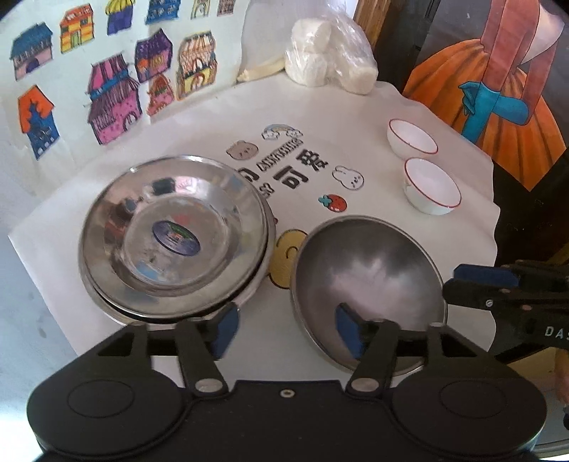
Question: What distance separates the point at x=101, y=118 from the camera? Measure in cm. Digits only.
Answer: 23.4

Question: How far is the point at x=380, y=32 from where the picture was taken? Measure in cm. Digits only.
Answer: 47.6

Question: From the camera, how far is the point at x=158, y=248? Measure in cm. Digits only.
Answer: 20.5

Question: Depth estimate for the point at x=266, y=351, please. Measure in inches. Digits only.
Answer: 7.3

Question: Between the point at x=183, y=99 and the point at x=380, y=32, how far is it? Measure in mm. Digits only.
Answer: 519

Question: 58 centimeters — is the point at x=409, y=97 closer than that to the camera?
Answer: no

